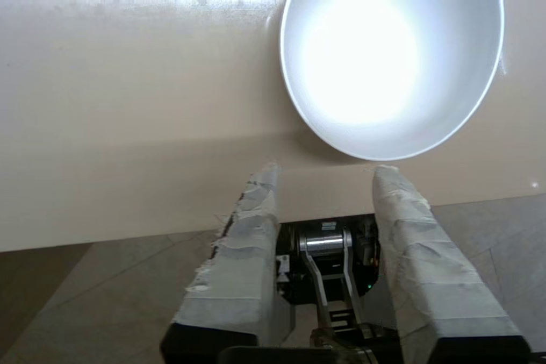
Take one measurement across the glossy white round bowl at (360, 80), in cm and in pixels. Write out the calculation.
Real span ≈ 11.0 cm
Opposite edges: (284, 80), (491, 80)
Span in the image = 491 - 284 = 207 px
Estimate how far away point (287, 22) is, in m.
0.166
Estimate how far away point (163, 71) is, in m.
0.212
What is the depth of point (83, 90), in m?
0.207
